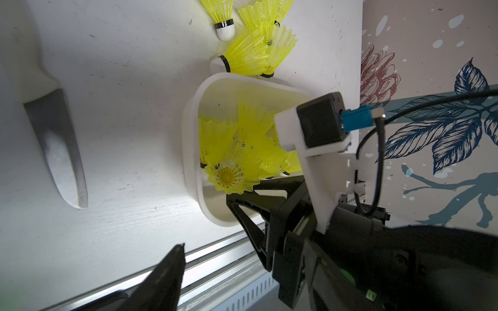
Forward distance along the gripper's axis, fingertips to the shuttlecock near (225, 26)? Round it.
approx. 0.22 metres
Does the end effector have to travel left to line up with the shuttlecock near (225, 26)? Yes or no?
yes
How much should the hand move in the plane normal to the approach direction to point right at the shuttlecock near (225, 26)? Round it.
left: 0.03 metres, then up: 0.12 metres
